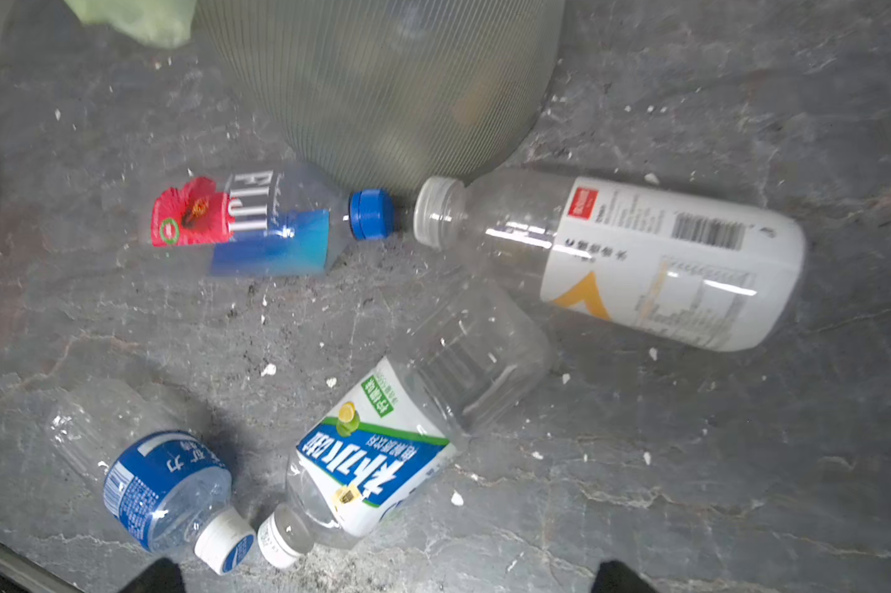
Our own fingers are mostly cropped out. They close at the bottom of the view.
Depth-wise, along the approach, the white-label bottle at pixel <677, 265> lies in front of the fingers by 5.0 inches.
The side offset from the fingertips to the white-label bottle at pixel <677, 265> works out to 5.1 inches right.
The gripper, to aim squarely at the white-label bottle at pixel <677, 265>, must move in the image up.
